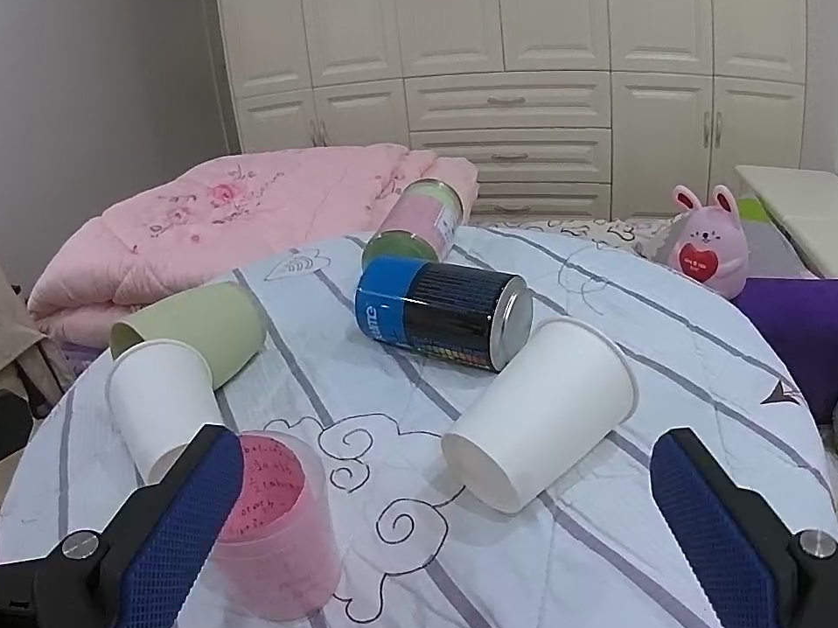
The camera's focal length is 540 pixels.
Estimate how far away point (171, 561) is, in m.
0.074
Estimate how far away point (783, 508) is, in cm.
21.9
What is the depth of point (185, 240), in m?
1.041
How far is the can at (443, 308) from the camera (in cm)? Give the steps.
Physical size ≈ 6.4 cm
Endpoints: (431, 358), (454, 264)
Size in the image = √((454 − 431)² + (358 − 264)²) = 97 px
Distance from the camera = focal length × physical size ÷ size in the image = 540 × 6.4 ÷ 97 = 35.6 cm
